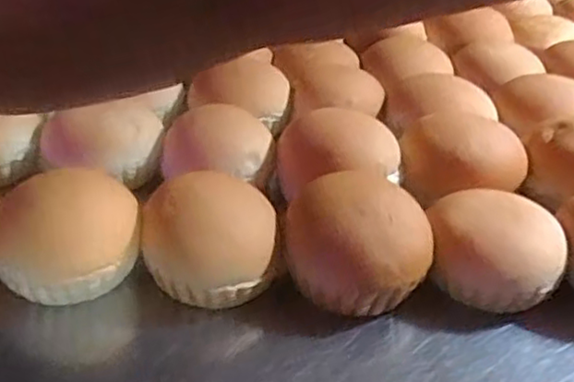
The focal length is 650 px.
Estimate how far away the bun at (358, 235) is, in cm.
40.8
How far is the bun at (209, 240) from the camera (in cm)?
40.9
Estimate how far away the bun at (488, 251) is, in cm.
41.8
